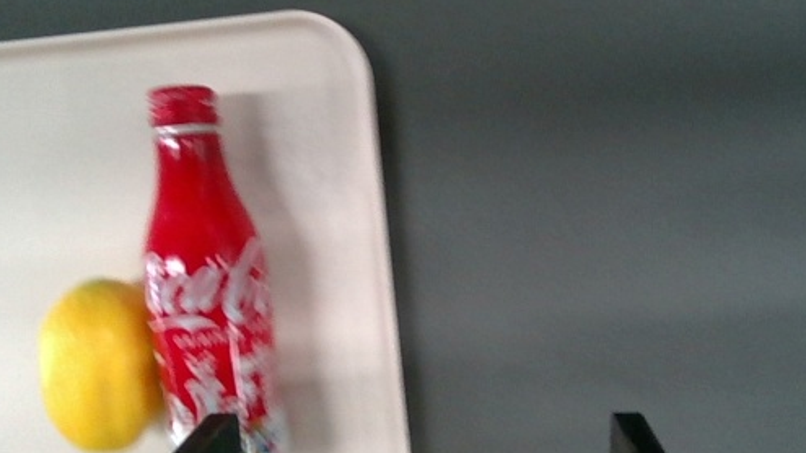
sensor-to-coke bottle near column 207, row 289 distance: 261 mm
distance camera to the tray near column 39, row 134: 310 mm
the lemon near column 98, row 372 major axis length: 74 mm
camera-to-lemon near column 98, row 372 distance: 268 mm
